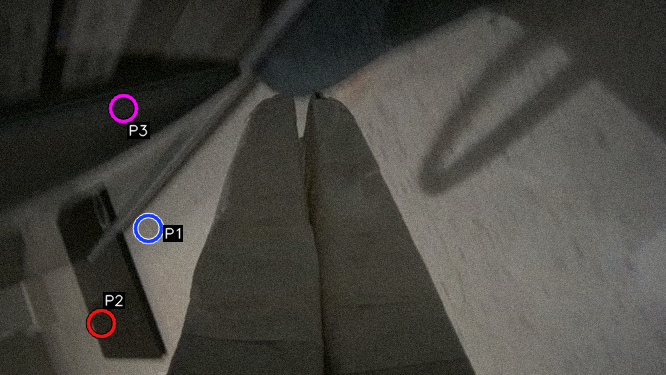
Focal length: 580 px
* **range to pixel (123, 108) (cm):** 17
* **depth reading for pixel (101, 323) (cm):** 67
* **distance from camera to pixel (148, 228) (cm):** 40
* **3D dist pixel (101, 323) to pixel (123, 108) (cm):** 58
